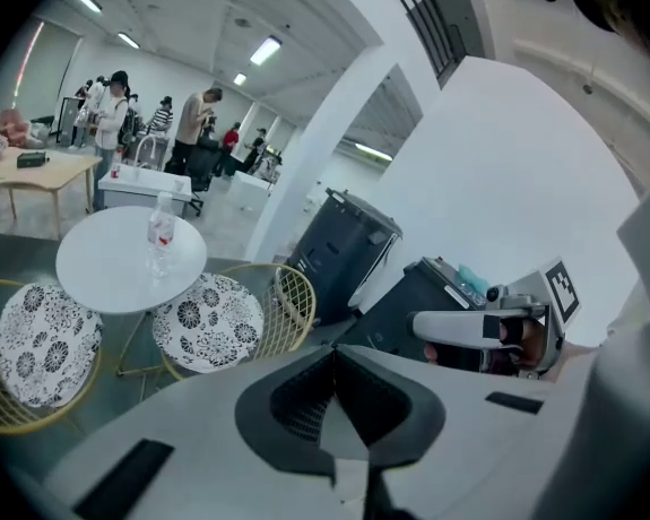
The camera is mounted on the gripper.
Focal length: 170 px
Operator: How far back from the lens is pixel (x=351, y=117), in feet?
Robot: 3.8 ft
Operator: depth from camera for pixel (x=372, y=118)
Measure in feet.
Robot: 9.3 ft
Operator: Work out how far pixel (x=455, y=185) is from the camera's viewpoint. Measure in feet.
Robot: 4.1 ft
Operator: distance from camera to pixel (x=405, y=286), in feet?
Robot: 2.7 ft
